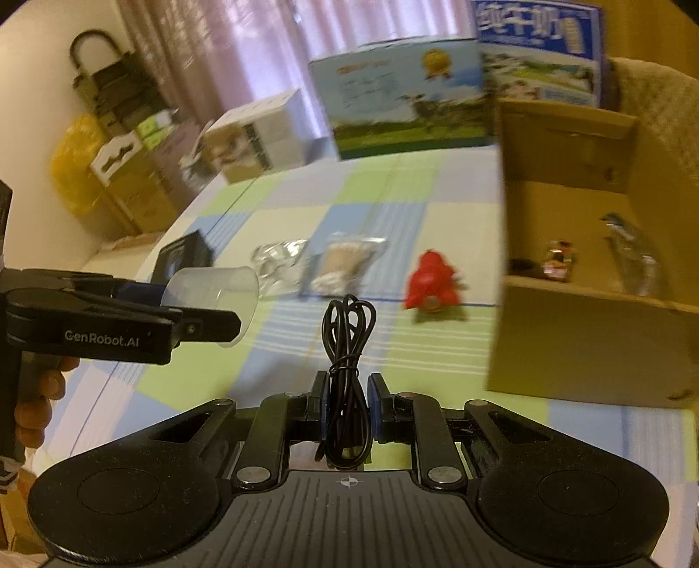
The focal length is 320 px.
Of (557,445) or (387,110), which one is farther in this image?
(387,110)

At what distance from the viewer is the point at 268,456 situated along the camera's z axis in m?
0.063

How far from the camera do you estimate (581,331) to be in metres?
0.153

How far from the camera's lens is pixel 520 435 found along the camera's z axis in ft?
0.237

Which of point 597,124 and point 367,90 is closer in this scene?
point 597,124

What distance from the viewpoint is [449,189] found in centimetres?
43.4

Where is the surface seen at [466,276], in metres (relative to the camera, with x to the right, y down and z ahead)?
(0.124, -0.027, 0.329)

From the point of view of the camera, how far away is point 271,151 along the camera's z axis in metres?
0.572

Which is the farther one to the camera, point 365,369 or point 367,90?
point 367,90

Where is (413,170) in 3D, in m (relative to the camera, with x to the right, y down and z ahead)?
(0.105, -0.213, 0.490)

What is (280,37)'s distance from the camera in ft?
3.652

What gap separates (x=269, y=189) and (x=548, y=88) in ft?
1.715

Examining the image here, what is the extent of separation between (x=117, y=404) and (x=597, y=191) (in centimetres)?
72.3

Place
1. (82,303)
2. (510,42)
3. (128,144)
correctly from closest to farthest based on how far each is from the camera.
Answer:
(82,303) → (510,42) → (128,144)

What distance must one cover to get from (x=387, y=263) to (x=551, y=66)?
1.357ft

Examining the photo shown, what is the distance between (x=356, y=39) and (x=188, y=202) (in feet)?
3.340

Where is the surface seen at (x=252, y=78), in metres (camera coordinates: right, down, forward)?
(-0.482, -1.123, 1.306)

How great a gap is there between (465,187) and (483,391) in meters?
0.306

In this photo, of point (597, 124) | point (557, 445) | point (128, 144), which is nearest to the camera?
point (557, 445)

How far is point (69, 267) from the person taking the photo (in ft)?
4.107

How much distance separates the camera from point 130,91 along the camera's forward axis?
1.295 meters

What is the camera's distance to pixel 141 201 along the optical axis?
111.1cm

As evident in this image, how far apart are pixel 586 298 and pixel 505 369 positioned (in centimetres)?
9.2
